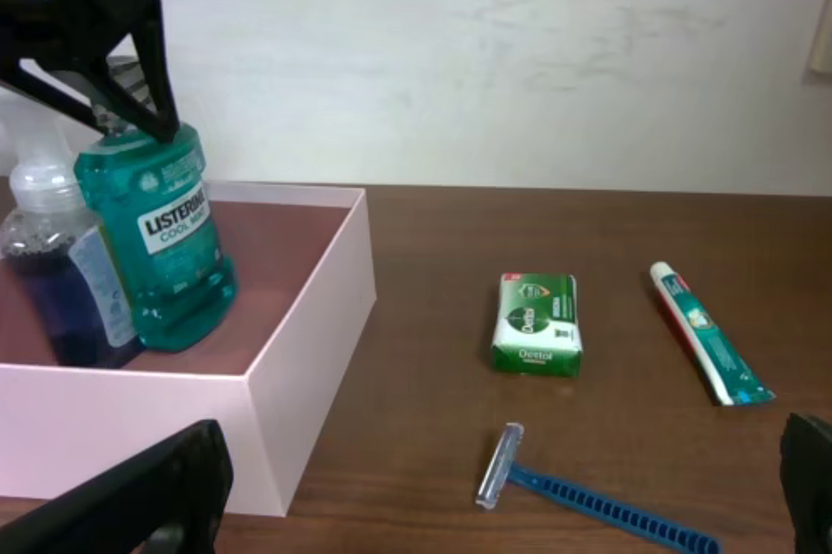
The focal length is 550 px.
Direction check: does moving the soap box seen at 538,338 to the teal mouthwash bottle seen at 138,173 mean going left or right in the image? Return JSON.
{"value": "left"}

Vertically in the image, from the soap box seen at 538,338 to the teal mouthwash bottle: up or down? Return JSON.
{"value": "up"}

